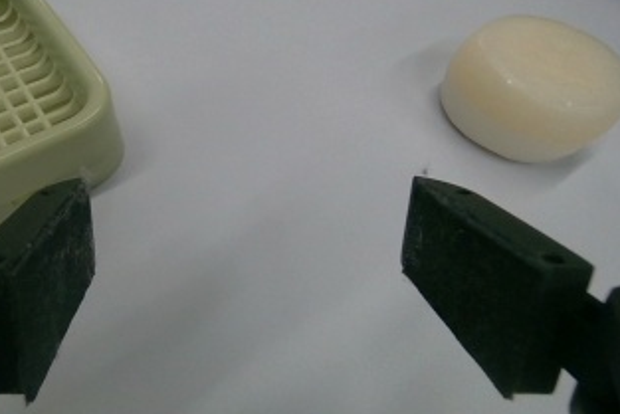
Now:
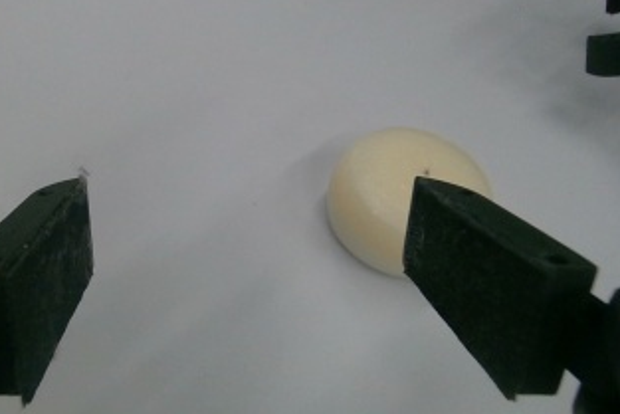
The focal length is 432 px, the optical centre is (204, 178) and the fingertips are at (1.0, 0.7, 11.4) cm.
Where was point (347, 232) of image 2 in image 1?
[468, 117]
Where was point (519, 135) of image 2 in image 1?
out of view
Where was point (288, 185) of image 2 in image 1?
[398, 77]
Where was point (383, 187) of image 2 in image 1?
[514, 63]
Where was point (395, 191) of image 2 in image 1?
[526, 66]
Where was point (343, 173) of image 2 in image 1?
[465, 55]
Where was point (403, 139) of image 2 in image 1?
[529, 24]
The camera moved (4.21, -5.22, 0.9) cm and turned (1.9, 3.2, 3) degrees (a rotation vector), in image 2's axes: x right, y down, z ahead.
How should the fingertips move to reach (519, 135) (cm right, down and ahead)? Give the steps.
Same point in image 1: out of view, so can't triangulate
Depth by eye ≈ 24.9 cm
Right of the camera ≈ 18.4 cm
Down from the camera ≈ -2.5 cm
From the fingertips = (right, down, depth) − fingertips = (18.4, -2.5, 24.9) − (1.0, 0.7, 11.4) = (17.4, -3.2, 13.5) cm
Between the fingers? no
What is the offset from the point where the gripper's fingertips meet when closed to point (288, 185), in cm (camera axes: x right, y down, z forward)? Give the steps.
Same point in image 1: (398, 77)
Lens distortion: small
With the camera's turn undone = (398, 77) rotated by (-1.9, -3.2, -3) degrees = (363, 85)
Shift in y = 85 − 185 = -100 px
Pixels from centre = 85 − 178 = -93 px
Depth = (focal length × move down − pixels from centre × move ahead) / shift = (432 × (-5.22) − (-93) × 0.9) / (-100) = (-2255.04 − (-83.7)) / (-100) = -2171.34 / (-100) = 21.7 cm
Right of the camera = (x − centre x) × depth / focal length = (288 − 204) × 21.7 / 432 = 4.2 cm
Down from the camera = (y − centre y) × depth / focal length = (185 − 178) × 21.7 / 432 = 0.4 cm
From the fingertips = (right, down, depth) − fingertips = (4.2, 0.4, 21.7) − (1.0, 0.7, 11.4) = (3.2, -0.3, 10.3) cm
Between the fingers? no
